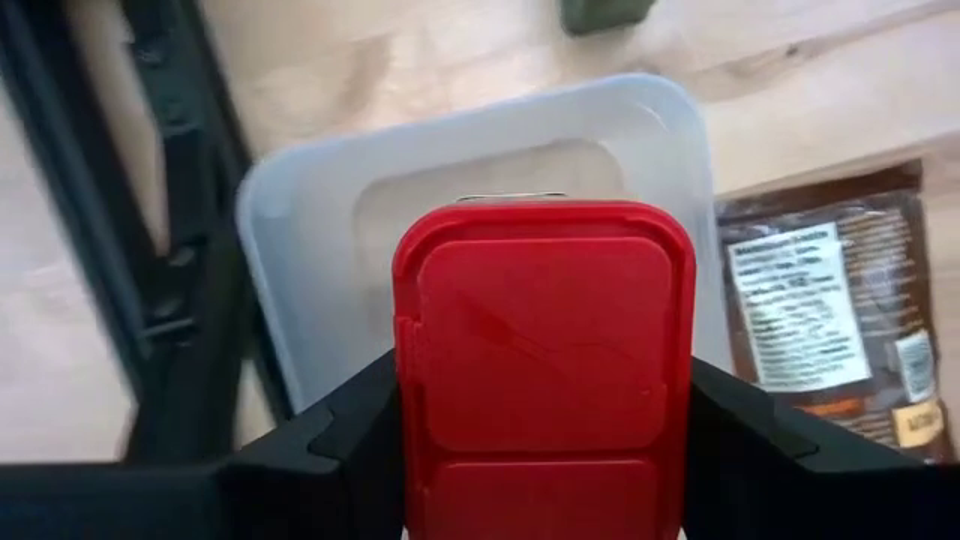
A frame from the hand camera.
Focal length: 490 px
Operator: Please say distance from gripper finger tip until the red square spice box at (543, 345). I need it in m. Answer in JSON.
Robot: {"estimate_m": 0.034}
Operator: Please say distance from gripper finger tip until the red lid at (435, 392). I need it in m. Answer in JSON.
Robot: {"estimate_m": 0.037}
